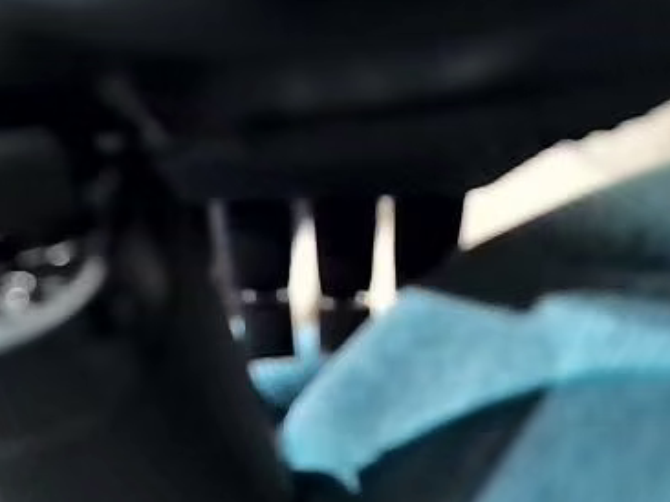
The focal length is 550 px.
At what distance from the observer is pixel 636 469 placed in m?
0.071

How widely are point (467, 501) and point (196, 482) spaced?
0.128ft

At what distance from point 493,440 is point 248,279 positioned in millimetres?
73

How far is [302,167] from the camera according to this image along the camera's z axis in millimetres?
65

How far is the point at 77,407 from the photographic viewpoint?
0.059 meters

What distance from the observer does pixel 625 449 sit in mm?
72

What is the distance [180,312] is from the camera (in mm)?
64

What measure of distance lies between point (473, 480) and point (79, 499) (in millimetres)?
53

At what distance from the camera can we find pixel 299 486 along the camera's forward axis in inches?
3.50

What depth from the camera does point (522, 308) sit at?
0.087 metres

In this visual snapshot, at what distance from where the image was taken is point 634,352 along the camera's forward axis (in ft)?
0.241

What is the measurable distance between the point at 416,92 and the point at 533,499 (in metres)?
0.057

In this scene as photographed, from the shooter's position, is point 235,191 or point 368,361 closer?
point 235,191

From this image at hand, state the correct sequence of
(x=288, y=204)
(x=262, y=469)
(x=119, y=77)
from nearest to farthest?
(x=119, y=77)
(x=262, y=469)
(x=288, y=204)

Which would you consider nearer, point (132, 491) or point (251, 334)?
point (132, 491)

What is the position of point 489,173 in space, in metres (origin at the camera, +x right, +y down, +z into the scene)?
(0.020, -0.010, 0.072)

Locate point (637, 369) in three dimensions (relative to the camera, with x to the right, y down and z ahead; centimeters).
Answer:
(4.1, 1.6, 7.3)

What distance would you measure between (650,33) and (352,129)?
0.031 meters

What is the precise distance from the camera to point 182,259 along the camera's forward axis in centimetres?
6.6

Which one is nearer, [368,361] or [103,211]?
[103,211]

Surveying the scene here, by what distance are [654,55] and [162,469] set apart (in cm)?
7.1

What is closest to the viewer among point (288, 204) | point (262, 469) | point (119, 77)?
point (119, 77)

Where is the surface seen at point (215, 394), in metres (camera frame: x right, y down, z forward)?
(-0.015, 0.018, 0.069)
